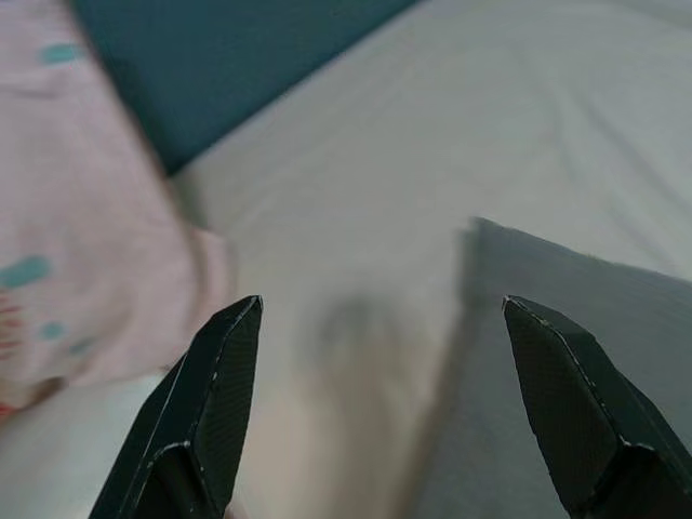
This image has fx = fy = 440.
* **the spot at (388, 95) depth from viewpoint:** 24.7 inches
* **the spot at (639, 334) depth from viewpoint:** 11.3 inches
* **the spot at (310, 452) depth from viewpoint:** 14.1 inches
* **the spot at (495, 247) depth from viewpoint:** 15.2 inches
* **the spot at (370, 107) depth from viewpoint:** 24.3 inches
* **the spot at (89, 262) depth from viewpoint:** 16.3 inches
